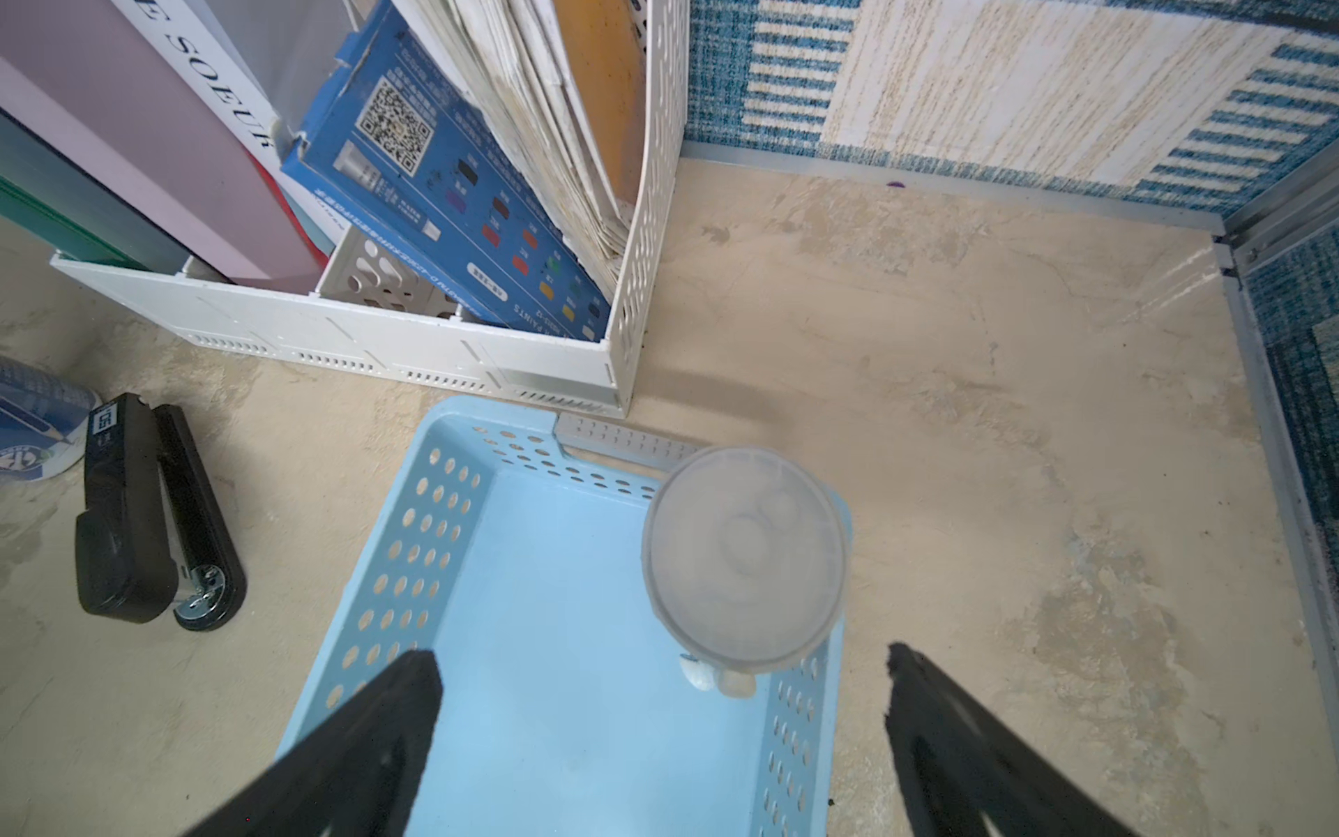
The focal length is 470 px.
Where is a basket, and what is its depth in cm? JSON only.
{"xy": [579, 739], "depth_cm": 26.0}
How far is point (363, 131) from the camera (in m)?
0.188
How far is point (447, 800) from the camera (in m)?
0.251
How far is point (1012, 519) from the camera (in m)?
0.295
